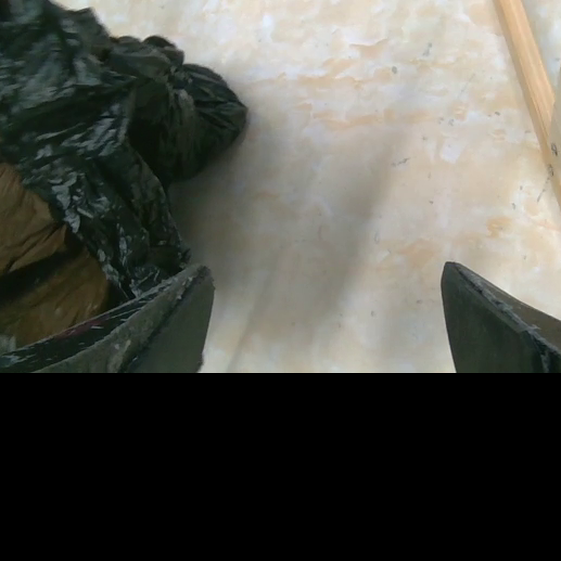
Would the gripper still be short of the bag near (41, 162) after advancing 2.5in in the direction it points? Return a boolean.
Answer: false
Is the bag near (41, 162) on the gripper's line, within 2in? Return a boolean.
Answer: false
